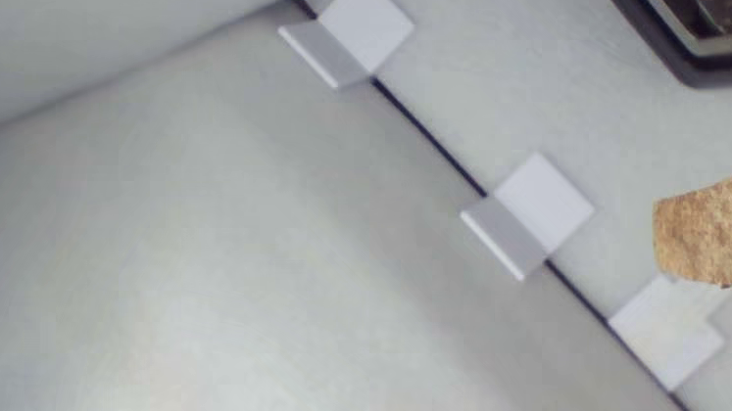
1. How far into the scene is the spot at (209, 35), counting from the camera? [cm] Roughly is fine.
I'd say 64 centimetres.
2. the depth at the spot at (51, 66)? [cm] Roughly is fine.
Maybe 54 centimetres.
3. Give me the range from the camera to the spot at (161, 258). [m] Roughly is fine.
That's 0.51 metres.
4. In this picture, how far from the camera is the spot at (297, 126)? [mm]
The depth is 605 millimetres.
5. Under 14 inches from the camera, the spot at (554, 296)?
No
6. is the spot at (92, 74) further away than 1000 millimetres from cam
No
